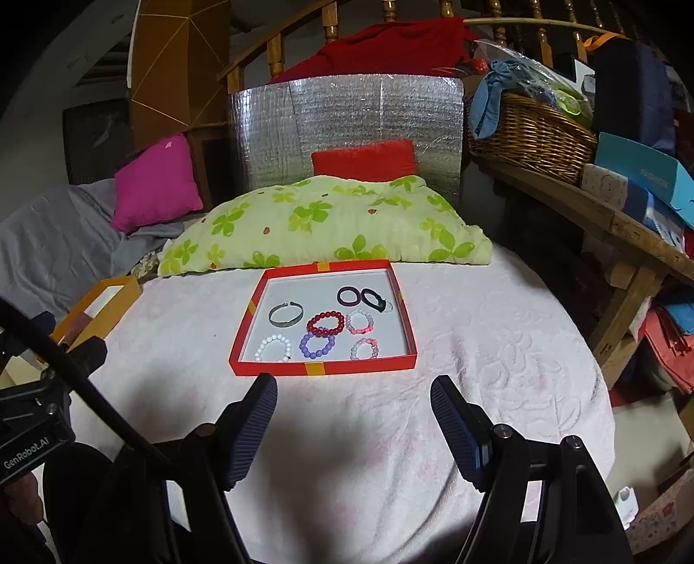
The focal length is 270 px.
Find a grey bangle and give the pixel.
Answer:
(284,315)

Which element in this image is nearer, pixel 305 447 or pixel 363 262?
pixel 305 447

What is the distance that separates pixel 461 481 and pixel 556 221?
99.1 centimetres

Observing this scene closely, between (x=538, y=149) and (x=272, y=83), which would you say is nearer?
(x=538, y=149)

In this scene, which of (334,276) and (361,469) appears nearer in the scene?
(361,469)

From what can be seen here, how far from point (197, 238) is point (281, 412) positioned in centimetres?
57.0

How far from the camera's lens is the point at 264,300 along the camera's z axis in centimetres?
50.3

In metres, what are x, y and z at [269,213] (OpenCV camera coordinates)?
(-0.207, -0.232, 0.621)

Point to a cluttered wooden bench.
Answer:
(607,216)

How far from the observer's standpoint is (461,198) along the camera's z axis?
1.012 m

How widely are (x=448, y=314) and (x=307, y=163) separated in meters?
0.928

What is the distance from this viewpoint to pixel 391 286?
516mm

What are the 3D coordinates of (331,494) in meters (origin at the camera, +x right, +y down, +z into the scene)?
(-0.022, 0.202, 0.233)

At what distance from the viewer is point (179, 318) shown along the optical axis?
476 mm

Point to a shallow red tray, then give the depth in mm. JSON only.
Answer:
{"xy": [323, 368], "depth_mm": 349}

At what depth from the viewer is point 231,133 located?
3.089 feet

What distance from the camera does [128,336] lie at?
0.438 m

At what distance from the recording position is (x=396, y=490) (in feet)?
0.766

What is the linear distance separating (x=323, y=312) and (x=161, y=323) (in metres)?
0.361

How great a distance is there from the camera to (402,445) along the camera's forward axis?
27.3 cm

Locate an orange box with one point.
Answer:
(98, 310)
